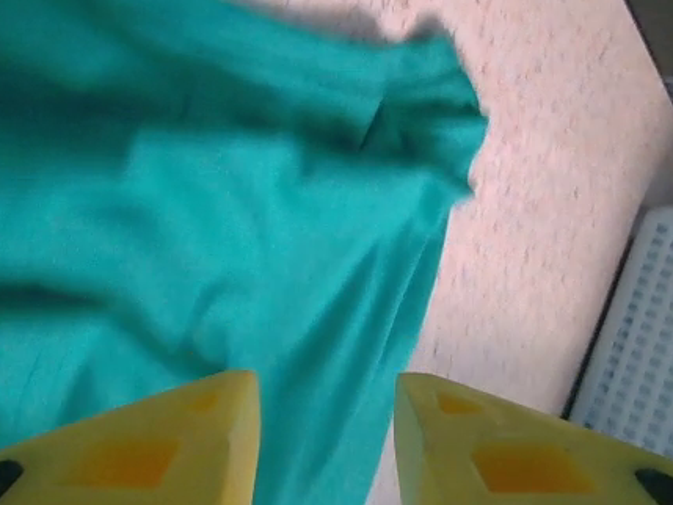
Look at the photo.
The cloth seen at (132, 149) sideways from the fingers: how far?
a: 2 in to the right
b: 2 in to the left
b
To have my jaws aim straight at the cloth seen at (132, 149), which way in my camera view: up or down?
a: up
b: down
a
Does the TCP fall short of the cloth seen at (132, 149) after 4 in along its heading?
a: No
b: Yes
a
